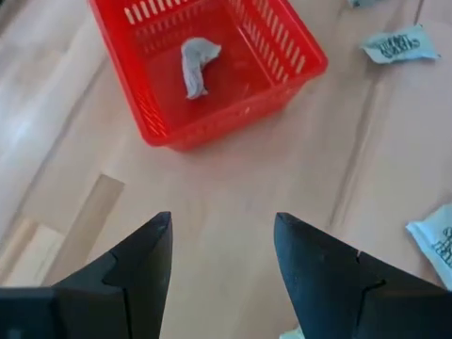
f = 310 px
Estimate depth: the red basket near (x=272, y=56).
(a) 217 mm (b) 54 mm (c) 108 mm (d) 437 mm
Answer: a
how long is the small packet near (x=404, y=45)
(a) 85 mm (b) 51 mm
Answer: b
